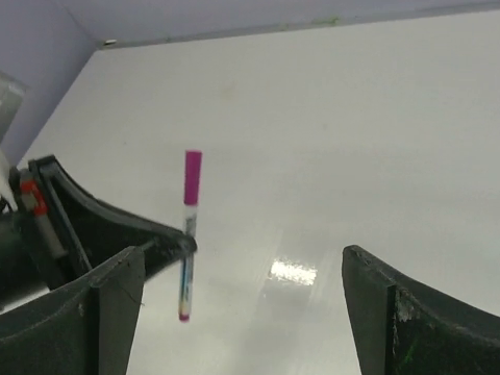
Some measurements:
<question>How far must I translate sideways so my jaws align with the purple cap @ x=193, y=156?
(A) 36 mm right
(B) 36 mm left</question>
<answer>(B)</answer>
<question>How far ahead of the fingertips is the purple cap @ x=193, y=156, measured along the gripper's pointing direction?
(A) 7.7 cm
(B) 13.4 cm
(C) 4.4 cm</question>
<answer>(B)</answer>
